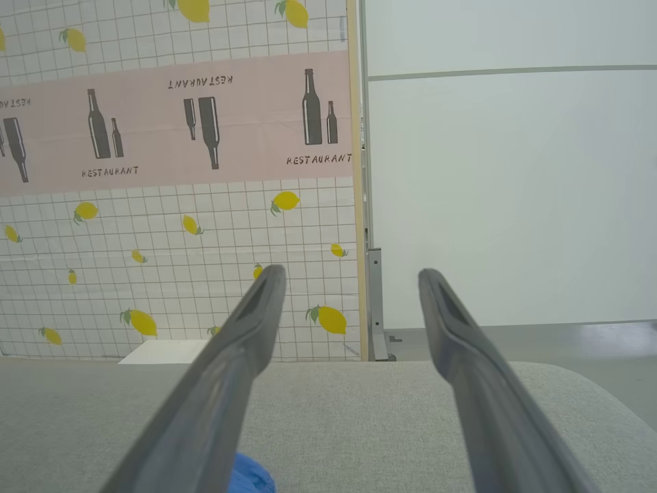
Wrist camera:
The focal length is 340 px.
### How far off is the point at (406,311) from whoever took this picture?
About 113.6 centimetres from the camera.

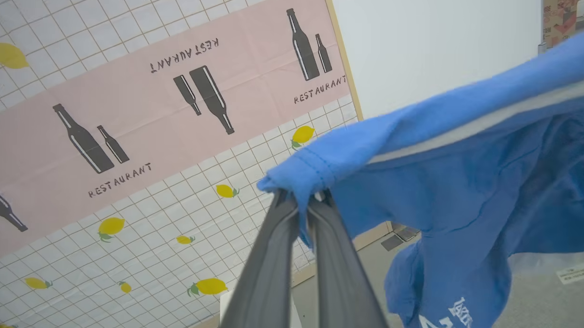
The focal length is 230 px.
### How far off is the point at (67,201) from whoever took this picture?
About 57.1 centimetres from the camera.

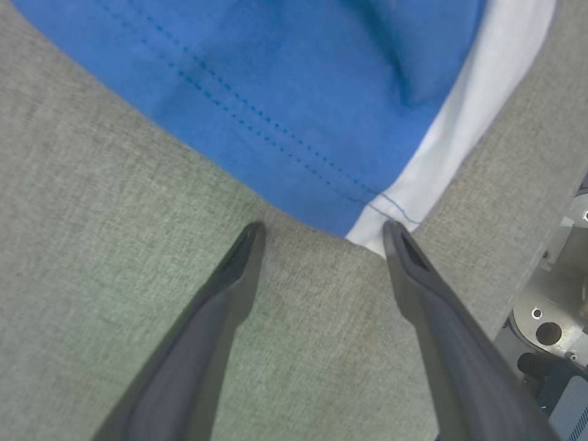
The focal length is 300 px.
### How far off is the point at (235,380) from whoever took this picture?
About 10.7 centimetres from the camera.

